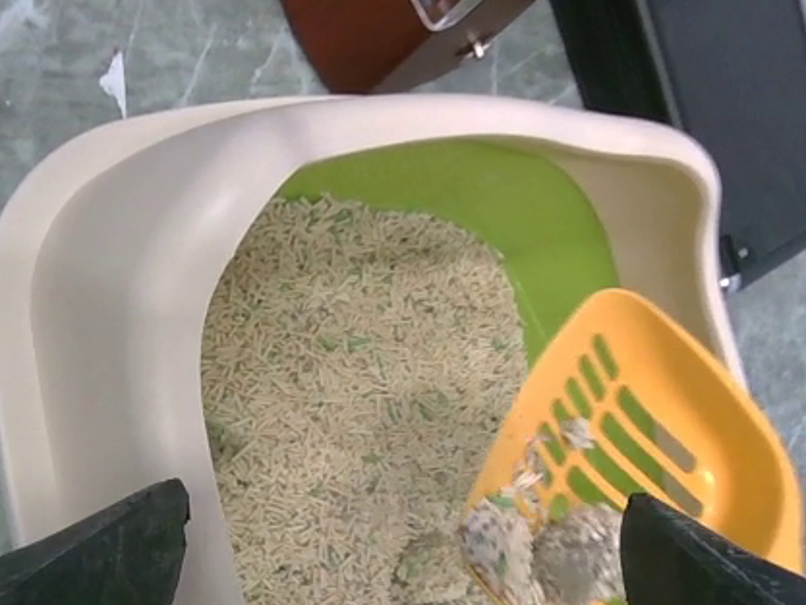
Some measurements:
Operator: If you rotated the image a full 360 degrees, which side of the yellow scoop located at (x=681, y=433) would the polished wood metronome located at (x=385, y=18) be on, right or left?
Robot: left
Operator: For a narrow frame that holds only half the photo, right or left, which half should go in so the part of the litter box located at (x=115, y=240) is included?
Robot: left
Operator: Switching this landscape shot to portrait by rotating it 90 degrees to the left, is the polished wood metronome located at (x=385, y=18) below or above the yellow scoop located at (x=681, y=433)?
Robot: below
